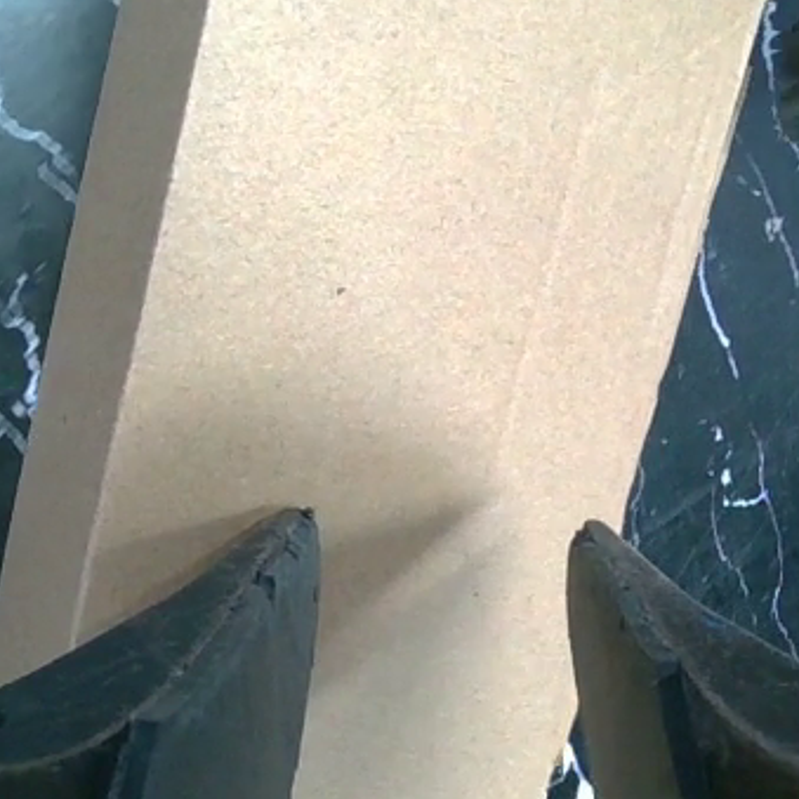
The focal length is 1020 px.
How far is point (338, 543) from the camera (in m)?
0.154
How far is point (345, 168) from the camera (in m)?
0.139
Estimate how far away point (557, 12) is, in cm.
14.9
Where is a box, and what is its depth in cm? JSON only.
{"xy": [439, 29], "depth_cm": 14.1}
